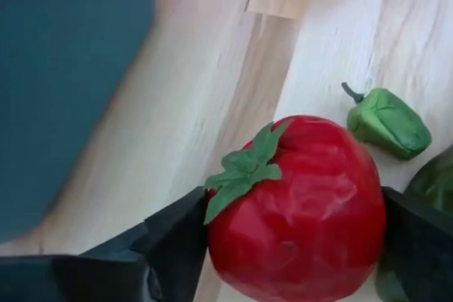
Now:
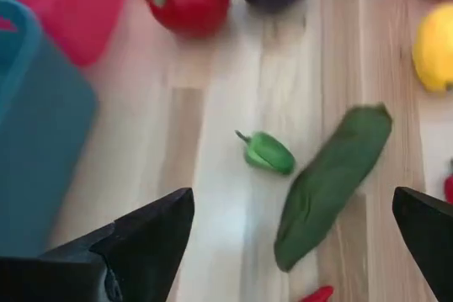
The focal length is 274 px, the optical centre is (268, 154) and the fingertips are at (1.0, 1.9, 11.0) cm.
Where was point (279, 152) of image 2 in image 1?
[410, 123]
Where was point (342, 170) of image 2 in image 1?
out of view
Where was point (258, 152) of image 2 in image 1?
[379, 116]
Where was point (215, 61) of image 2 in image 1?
out of view
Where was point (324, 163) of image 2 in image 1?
out of view
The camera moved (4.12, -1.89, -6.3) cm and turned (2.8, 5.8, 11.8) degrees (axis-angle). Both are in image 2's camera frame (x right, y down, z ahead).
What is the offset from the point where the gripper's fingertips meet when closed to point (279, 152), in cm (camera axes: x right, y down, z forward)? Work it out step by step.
Same point in image 1: (410, 123)
Lens distortion: small
Corrected for the turn = (410, 123) rotated by (-2.8, -5.8, -11.8) degrees = (368, 113)
Parallax in x = 368 - 279 = 89 px
Pixels from centre = 368 - 268 = 100 px
Depth = (focal length * move right - pixels from centre * move ahead) / parallax = (274 * 4.12 - 100 * (-6.3)) / 89 = (1128.88 - (-630)) / 89 = 1758.88 / 89 = 19.8 cm
Right of the camera = (x - centre x) * depth / focal length = (279 - 268) * 19.8 / 274 = 0.8 cm
Down from the camera = (y - centre y) * depth / focal length = (152 - 154) * 19.8 / 274 = -0.1 cm
From the fingertips = (right, down, depth) - fingertips = (0.8, -0.1, 19.8) - (1.0, 1.9, 11.0) = (-0.2, -2.0, 8.8) cm
Between the fingers? no
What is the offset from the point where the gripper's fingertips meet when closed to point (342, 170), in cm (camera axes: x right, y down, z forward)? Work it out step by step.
Same point in image 1: out of view, so can't triangulate
Estimated depth: about 17.5 cm
Right of the camera = (x - centre x) * depth / focal length = (342 - 268) * 17.5 / 274 = 4.7 cm
Down from the camera = (y - centre y) * depth / focal length = (170 - 154) * 17.5 / 274 = 1.0 cm
From the fingertips = (right, down, depth) - fingertips = (4.7, 1.0, 17.5) - (1.0, 1.9, 11.0) = (3.7, -0.9, 6.5) cm
Between the fingers? no
